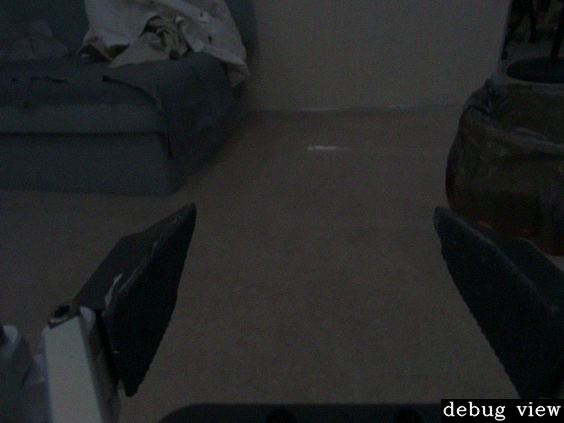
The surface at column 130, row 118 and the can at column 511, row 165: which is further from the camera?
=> the surface at column 130, row 118
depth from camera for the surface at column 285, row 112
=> about 146.8 cm
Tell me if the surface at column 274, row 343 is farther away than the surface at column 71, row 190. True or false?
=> false
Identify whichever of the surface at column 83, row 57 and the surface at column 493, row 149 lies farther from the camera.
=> the surface at column 83, row 57
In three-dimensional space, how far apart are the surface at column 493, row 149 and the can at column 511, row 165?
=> about 3.0 cm
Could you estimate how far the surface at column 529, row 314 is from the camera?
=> about 7.4 cm
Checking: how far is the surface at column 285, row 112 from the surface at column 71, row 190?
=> about 94.6 cm
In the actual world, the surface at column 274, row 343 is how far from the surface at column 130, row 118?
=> about 66.6 cm
